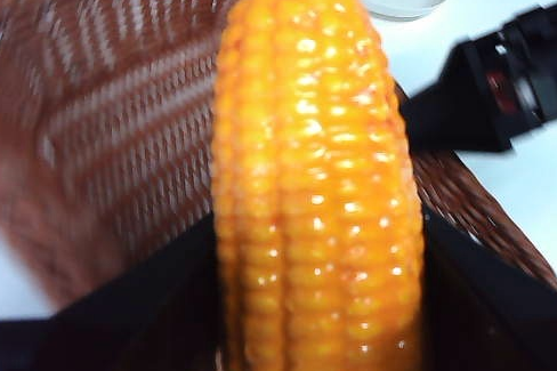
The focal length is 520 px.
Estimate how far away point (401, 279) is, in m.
0.096
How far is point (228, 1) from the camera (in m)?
0.399
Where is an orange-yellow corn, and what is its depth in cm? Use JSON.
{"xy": [314, 182], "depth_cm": 9.3}
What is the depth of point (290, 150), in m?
0.094
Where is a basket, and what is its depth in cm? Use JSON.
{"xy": [95, 91], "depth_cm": 33.0}
